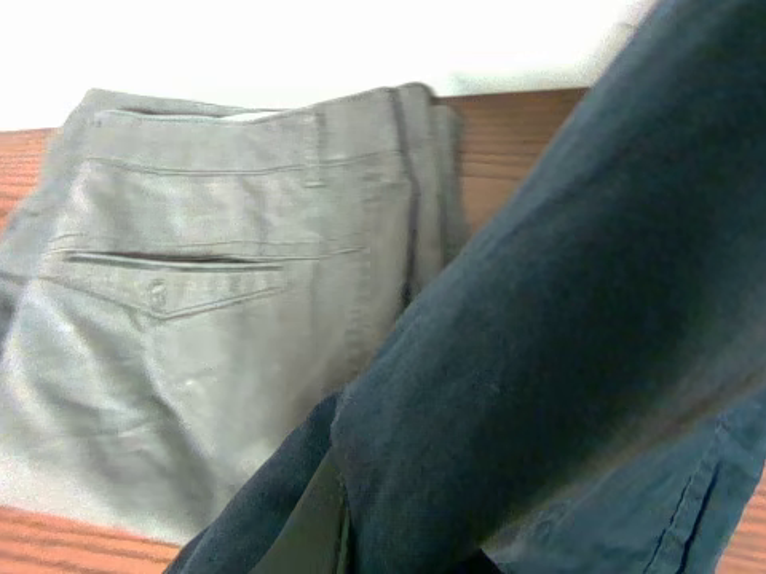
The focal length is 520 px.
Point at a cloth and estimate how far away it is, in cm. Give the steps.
Position in the image: (222, 246)
Edges: (8, 505), (327, 102)
Apparent size = sqrt((327 - 8)^2 + (505 - 102)^2) = 514 px
True size: about 27.6 cm
Depth = focal length * true size / apparent size = 520 * 27.6 / 514 = 27.9 cm
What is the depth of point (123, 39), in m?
0.280
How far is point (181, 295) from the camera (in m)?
0.280
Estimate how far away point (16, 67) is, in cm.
31.2
